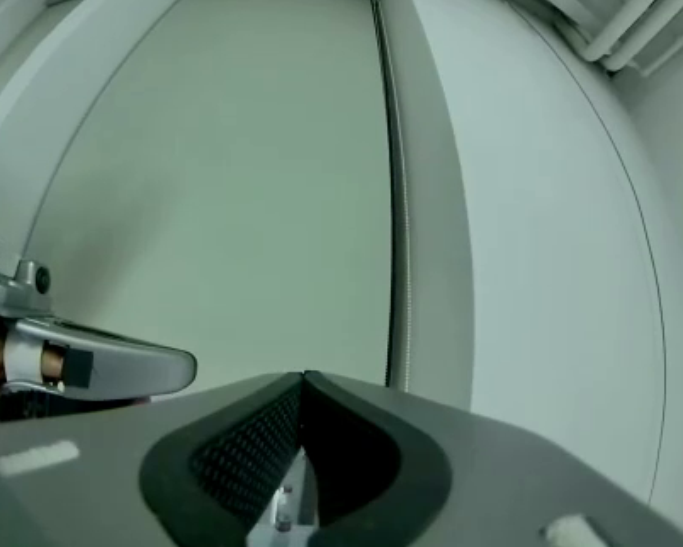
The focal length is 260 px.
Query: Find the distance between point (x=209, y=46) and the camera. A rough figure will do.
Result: 486 millimeters
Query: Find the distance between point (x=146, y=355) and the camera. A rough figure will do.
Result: 111 millimeters
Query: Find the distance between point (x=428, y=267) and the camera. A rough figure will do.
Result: 404 millimeters
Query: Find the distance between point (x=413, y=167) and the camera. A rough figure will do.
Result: 478 millimeters
